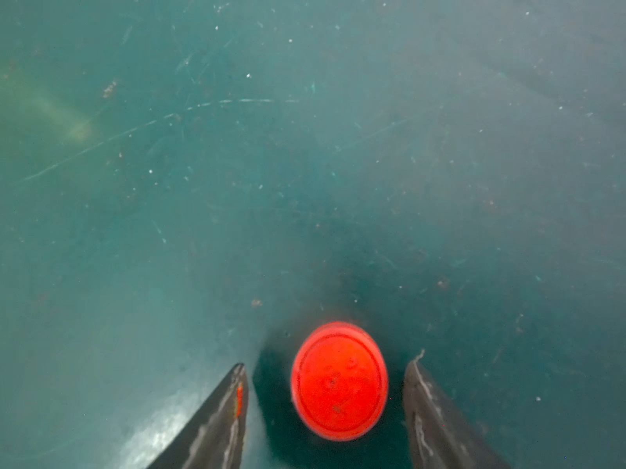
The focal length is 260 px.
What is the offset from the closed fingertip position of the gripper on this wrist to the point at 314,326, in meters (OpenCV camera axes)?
(-0.002, -0.014, 0.012)

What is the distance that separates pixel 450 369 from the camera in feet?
0.329

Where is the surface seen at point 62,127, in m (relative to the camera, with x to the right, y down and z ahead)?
(-0.131, -0.053, 0.141)

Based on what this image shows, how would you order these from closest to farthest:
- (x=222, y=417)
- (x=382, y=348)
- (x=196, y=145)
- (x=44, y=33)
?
1. (x=222, y=417)
2. (x=382, y=348)
3. (x=196, y=145)
4. (x=44, y=33)

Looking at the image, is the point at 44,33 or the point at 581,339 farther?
the point at 44,33

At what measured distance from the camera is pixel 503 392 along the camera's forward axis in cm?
9.7

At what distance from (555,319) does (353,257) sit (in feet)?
0.263

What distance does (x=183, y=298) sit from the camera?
11.6 centimetres

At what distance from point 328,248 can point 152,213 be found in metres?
0.084

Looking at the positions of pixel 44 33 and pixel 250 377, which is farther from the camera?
pixel 44 33

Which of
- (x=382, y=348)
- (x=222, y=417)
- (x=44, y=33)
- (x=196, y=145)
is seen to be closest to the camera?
(x=222, y=417)

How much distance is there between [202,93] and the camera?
137 mm

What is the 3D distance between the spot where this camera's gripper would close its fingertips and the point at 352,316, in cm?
2.5

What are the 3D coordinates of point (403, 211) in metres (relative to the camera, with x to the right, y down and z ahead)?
(0.040, -0.010, 0.114)

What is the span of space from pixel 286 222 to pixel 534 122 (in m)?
0.121

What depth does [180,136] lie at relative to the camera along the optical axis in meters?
0.132

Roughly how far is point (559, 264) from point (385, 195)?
7.4 centimetres

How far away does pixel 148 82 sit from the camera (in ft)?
0.463

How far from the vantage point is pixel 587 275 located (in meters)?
0.102

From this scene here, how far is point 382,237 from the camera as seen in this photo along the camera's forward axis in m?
0.113

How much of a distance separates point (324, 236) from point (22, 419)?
0.144 metres

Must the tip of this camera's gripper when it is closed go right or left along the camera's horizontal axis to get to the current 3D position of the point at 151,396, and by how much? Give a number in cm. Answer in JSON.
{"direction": "left", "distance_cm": 6.9}

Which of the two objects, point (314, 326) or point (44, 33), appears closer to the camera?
point (314, 326)

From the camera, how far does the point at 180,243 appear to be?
12.1 cm

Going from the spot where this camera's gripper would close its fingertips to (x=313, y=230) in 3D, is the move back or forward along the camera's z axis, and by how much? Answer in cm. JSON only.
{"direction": "forward", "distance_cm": 2.0}

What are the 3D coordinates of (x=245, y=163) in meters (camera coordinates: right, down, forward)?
(-0.032, -0.032, 0.126)

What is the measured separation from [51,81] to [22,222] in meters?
0.075
